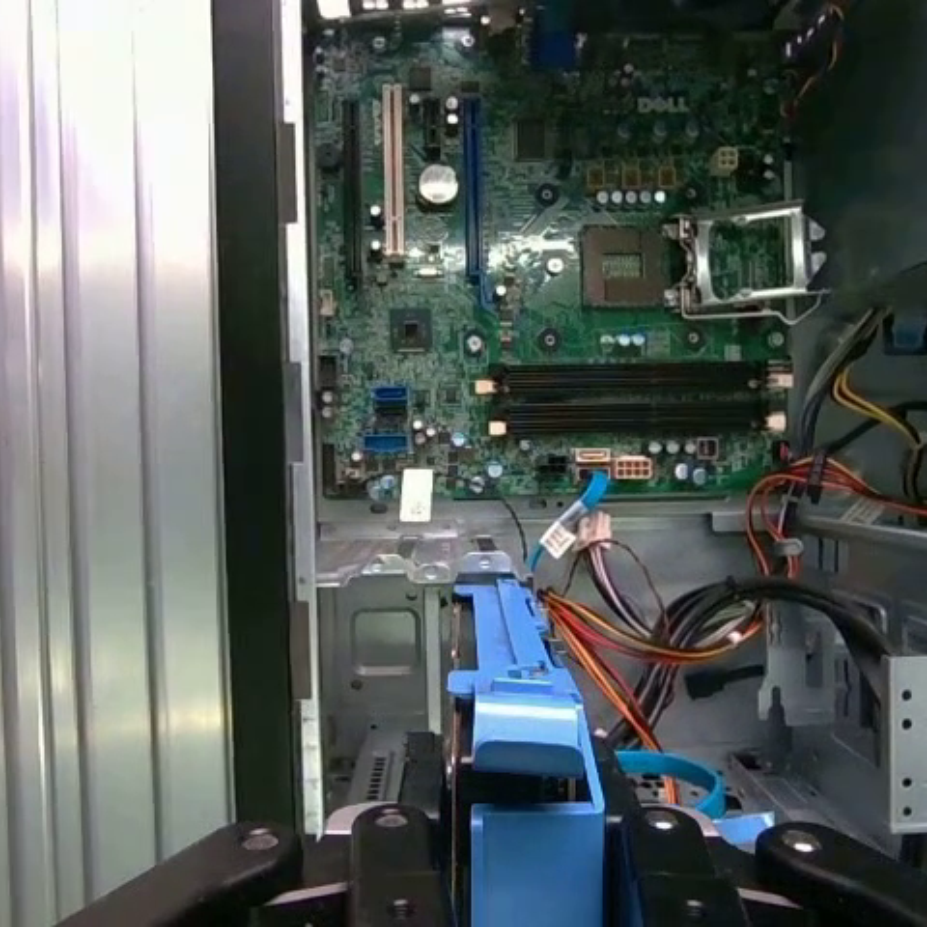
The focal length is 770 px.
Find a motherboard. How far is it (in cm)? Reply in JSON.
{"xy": [508, 172], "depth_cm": 39.5}
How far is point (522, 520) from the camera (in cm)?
40.6
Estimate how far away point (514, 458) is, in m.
0.397
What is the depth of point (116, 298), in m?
0.408
